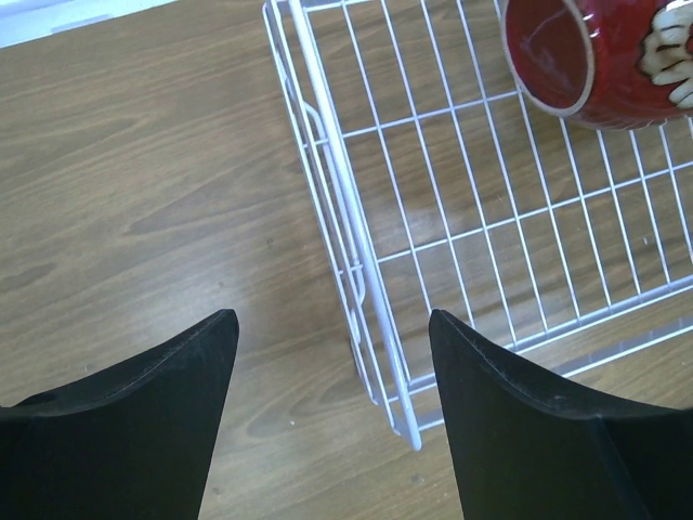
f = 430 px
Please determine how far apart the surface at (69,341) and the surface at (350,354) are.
19.9 cm
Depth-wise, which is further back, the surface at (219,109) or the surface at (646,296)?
the surface at (646,296)
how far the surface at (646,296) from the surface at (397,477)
26.1 cm
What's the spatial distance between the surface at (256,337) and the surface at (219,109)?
16.9 cm
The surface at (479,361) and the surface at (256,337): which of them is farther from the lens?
the surface at (256,337)
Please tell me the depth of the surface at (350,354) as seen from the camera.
32.3 cm
